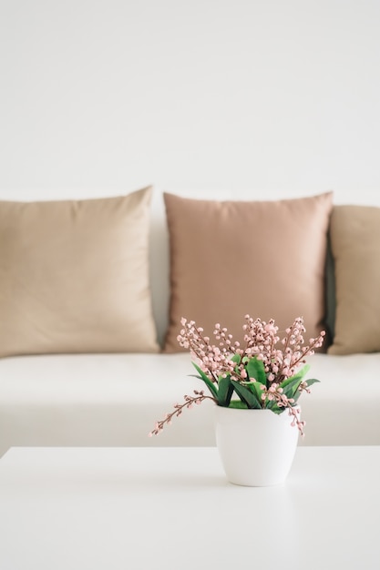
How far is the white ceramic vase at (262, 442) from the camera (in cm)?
117.8
